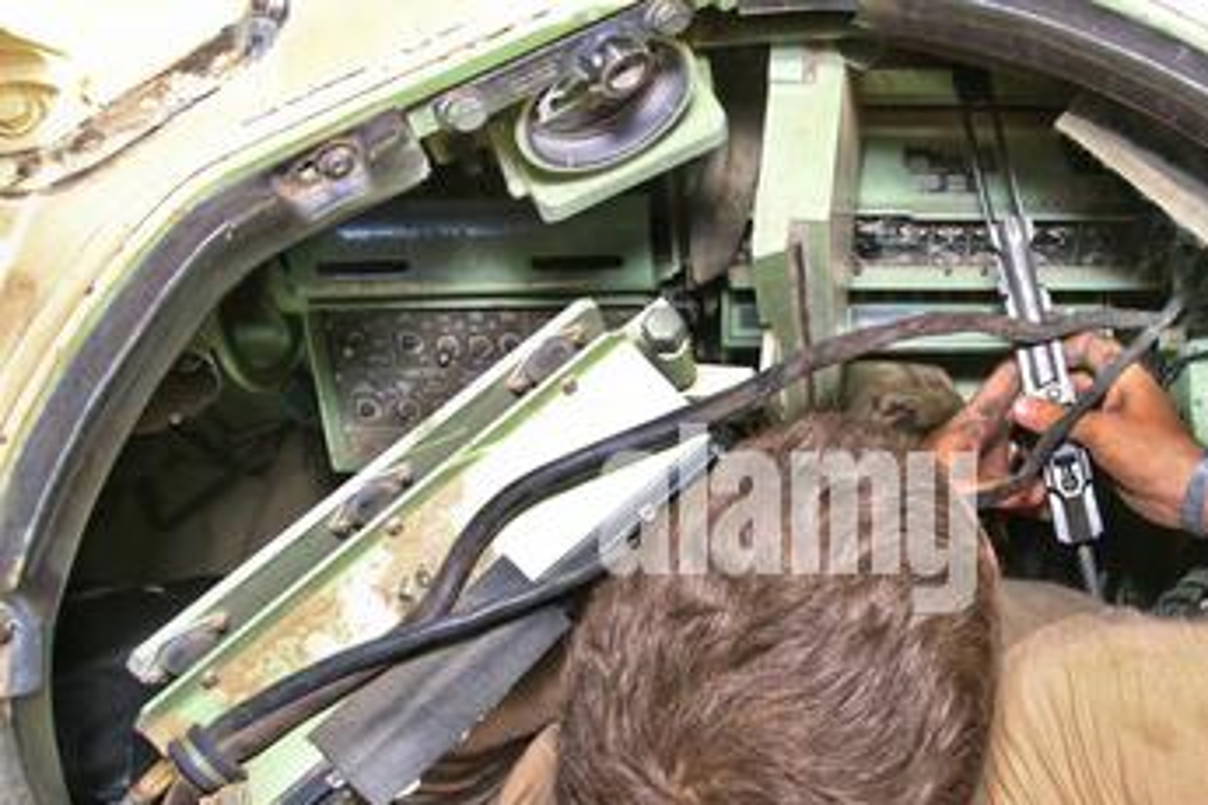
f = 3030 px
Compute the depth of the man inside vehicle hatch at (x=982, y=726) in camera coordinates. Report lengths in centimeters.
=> 147.3 centimeters
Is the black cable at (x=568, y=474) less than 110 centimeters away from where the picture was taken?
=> no
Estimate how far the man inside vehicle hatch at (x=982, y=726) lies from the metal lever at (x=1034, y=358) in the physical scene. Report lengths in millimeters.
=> 260 millimeters
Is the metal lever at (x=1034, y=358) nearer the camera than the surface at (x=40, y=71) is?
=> no
